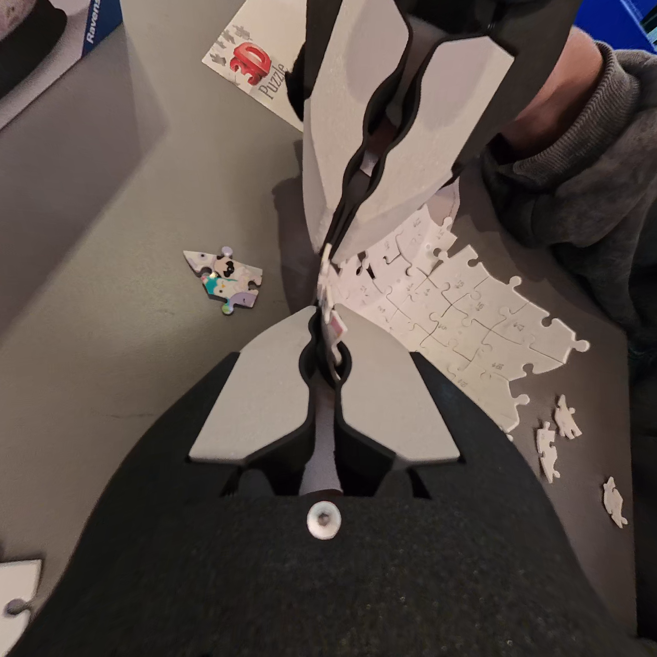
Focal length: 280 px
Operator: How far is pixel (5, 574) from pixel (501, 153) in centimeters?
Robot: 37.4 centimetres
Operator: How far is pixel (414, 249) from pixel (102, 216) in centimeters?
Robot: 16.6 centimetres
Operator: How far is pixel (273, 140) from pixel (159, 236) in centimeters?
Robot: 9.9 centimetres
